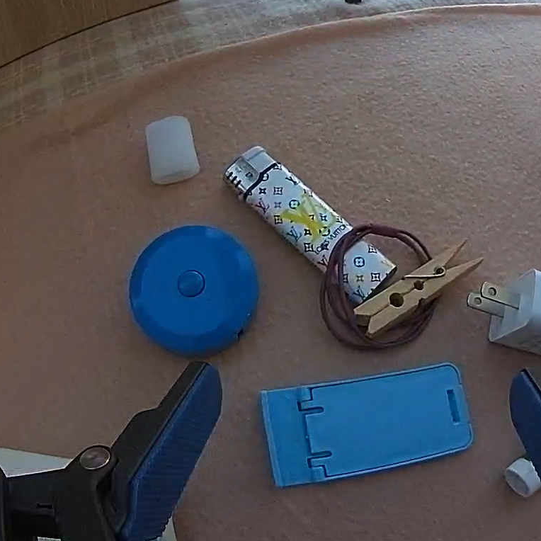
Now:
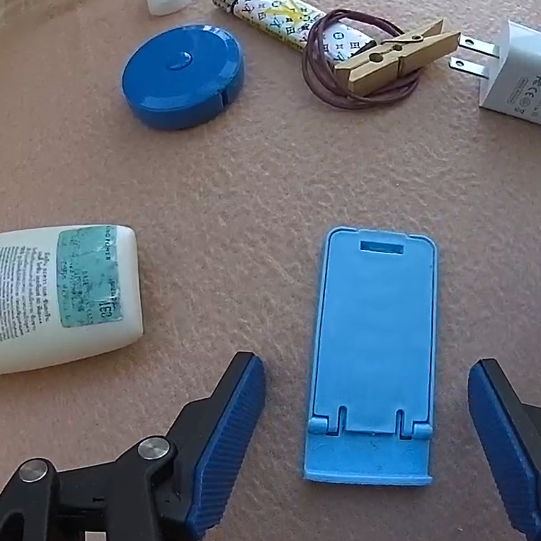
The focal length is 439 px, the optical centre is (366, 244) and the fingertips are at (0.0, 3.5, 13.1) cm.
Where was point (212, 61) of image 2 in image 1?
[226, 291]
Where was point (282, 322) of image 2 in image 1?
out of view
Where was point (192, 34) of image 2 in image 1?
[205, 246]
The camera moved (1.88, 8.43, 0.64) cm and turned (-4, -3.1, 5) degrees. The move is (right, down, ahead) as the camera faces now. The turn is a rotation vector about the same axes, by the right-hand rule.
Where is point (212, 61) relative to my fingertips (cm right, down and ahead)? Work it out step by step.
Match in image 1: (226, 291)
Lens distortion: too large to triangulate
Estimated depth ≈ 15.9 cm
Right of the camera ≈ -6.3 cm
Down from the camera ≈ -7.4 cm
From the fingertips = (right, down, depth) - fingertips = (-6.3, -7.4, 15.9) - (0.0, 3.5, 13.1) = (-6.3, -10.9, 2.8) cm
Between the fingers? no
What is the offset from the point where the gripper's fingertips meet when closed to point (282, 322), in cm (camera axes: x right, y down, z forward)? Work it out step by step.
Match in image 1: out of view, so can't triangulate
Estimated depth ≈ 13.8 cm
Right of the camera = (x - centre x) × depth / focal length = (282 - 366) × 13.8 / 439 = -2.6 cm
Down from the camera = (y - centre y) × depth / focal length = (322 - 244) × 13.8 / 439 = 2.5 cm
From the fingertips = (right, down, depth) - fingertips = (-2.6, 2.5, 13.8) - (0.0, 3.5, 13.1) = (-2.6, -1.0, 0.7) cm
Between the fingers? maybe
